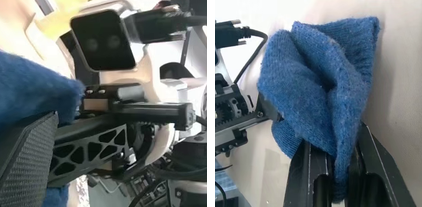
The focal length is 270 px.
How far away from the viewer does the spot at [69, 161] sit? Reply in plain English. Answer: From the look of it, the spot at [69, 161] is 11.1 centimeters from the camera.
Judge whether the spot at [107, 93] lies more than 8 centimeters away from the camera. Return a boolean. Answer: true
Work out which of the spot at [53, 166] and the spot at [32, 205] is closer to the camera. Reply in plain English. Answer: Of the spot at [53, 166] and the spot at [32, 205], the lower depth value goes to the spot at [32, 205].
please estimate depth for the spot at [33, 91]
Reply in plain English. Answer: The spot at [33, 91] is at a depth of 9.4 centimeters.
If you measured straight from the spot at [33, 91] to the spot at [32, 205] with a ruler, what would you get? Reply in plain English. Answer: Straight-line distance, the spot at [33, 91] to the spot at [32, 205]: 3.8 centimeters.
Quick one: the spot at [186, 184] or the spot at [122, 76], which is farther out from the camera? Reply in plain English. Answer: Between the spot at [122, 76] and the spot at [186, 184], the one lying at greater depth is the spot at [186, 184].
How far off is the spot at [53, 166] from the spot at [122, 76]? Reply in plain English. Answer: The spot at [53, 166] lies at a distance from the spot at [122, 76] of about 7.6 centimeters.
